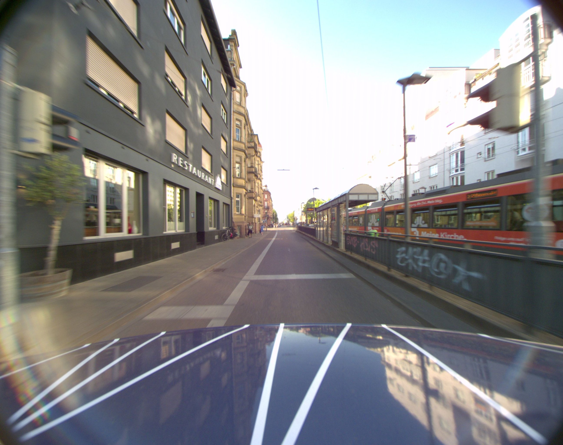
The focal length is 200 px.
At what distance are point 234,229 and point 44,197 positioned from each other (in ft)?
47.7

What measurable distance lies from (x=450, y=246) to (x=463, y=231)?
3.24ft

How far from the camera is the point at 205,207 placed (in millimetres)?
12859

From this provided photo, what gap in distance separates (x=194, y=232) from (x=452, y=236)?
13074mm

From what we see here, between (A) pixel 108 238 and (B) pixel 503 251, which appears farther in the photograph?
(B) pixel 503 251

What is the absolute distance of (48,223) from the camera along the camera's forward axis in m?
4.02

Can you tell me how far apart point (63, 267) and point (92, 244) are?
1121 millimetres

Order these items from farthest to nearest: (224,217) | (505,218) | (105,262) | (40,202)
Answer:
(224,217) → (505,218) → (105,262) → (40,202)

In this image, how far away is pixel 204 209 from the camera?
499 inches

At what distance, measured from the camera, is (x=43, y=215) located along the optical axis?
3851 millimetres

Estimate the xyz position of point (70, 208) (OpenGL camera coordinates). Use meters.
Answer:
(-4.51, 0.35, -4.21)

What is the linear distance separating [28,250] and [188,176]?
746cm

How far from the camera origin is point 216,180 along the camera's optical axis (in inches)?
587

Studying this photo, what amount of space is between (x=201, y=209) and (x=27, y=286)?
8.95 meters

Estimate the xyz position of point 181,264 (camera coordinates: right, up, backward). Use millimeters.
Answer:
(-4015, -1588, -7842)

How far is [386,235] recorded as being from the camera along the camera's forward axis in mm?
15505

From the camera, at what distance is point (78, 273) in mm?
4786

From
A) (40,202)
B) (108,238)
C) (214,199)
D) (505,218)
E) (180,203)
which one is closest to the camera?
(40,202)

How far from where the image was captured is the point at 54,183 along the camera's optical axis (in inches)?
155

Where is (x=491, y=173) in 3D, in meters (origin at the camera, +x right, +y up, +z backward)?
(20.36, 5.03, -19.28)

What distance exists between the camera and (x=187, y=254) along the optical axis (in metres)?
10.2

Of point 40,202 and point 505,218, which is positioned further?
point 505,218
